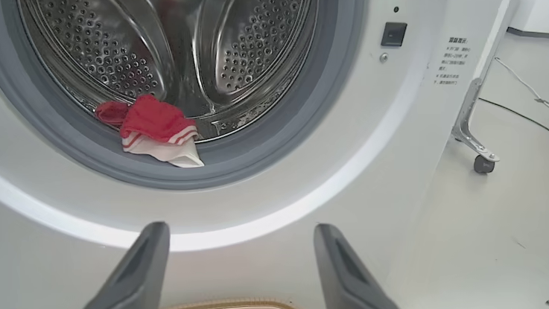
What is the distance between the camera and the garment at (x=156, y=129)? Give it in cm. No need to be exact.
38cm
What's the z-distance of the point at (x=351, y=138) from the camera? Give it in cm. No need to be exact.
37cm
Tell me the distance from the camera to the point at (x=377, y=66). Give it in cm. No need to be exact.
34cm
